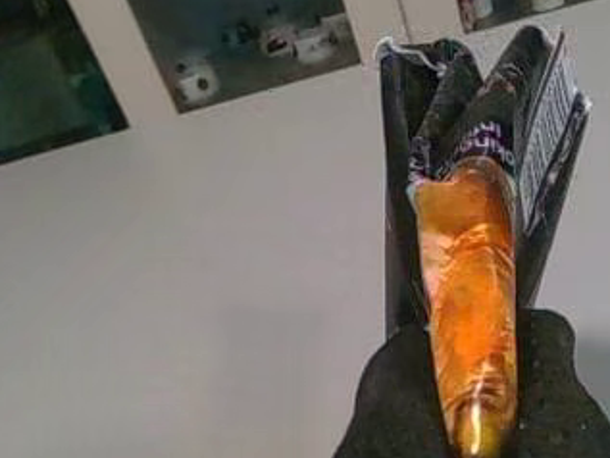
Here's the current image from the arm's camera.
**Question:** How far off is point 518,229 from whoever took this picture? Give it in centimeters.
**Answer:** roughly 9.8 centimeters

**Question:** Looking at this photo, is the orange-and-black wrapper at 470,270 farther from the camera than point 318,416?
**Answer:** no

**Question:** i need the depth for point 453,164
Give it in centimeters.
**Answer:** roughly 9.8 centimeters

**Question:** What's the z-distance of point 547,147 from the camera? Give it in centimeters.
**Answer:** roughly 11.5 centimeters

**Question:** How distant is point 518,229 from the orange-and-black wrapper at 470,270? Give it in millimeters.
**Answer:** roughly 20 millimeters

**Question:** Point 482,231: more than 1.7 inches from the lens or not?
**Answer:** yes

